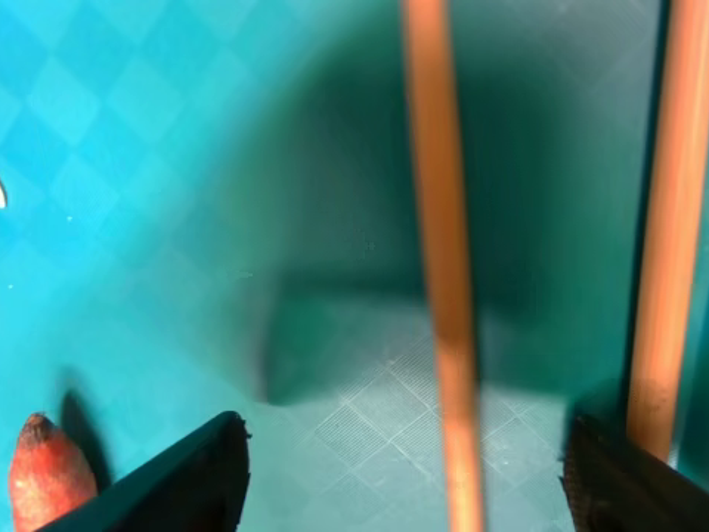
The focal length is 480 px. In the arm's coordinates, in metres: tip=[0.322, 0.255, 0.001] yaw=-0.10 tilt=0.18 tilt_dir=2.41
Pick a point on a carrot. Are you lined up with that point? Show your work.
Carrot: at (52, 486)
Going straight down, the gripper lands at: (409, 417)
Error right in the image ≈ -0.080 m
Error up in the image ≈ -0.018 m
Image right, in the arm's axes = (cos(yaw), sin(yaw)) = (cos(-0.10), sin(-0.10)) = (0.995, -0.100)
Image up, in the arm's axes = (-sin(yaw), cos(yaw)) = (0.100, 0.995)
Move = error right × image right + error up × image up = -0.080 × (0.995, -0.100) + (-0.018) × (0.100, 0.995) = (-0.081, -0.010) m
Target = tip + move = (0.322, 0.255) + (-0.081, -0.010) = (0.241, 0.245) m
Length of the move = √((-0.081)² + (-0.010)²) = 0.082 m
Lined up (within 0.02 m)? 0.082 ≥ 0.02, so no
